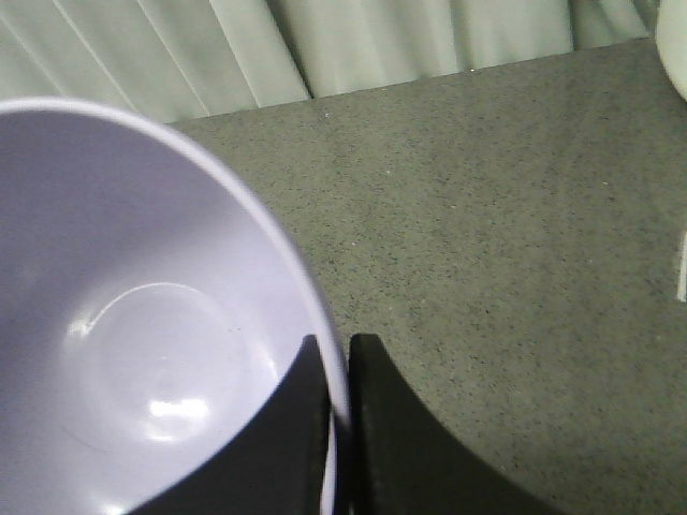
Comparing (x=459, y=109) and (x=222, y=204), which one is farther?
(x=459, y=109)

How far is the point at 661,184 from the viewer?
52.1cm

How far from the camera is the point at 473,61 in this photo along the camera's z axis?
74.2 cm

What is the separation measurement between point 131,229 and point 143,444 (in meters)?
0.064

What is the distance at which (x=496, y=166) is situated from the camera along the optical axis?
606 millimetres

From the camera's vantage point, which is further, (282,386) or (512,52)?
(512,52)

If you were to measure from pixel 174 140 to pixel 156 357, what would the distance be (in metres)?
0.074

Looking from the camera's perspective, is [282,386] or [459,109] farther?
[459,109]

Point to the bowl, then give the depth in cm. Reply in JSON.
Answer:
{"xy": [151, 323], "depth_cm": 16.4}

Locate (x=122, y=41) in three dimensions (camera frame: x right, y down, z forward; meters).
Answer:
(-0.335, -0.293, 0.815)

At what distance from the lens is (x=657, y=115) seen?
580mm

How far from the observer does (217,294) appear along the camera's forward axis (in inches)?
6.31

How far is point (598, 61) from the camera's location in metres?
0.669

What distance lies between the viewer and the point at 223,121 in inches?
34.05

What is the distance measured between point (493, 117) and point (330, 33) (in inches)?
10.45

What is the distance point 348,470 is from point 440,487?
3.8 cm

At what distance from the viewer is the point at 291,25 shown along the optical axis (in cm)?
75.7

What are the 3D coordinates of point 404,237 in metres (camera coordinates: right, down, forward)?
(0.065, 0.003, 0.580)
